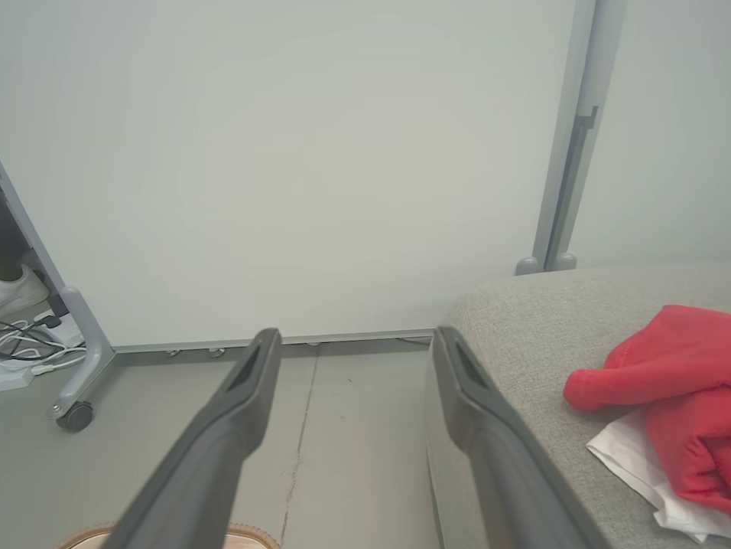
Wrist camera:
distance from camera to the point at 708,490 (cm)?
around 19.1 cm
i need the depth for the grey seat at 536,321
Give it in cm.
around 38.9 cm
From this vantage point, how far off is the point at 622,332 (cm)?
around 35.1 cm
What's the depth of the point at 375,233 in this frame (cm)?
around 73.6 cm
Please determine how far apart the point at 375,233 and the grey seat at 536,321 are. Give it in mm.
around 401 mm
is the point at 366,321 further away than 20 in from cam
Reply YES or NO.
YES
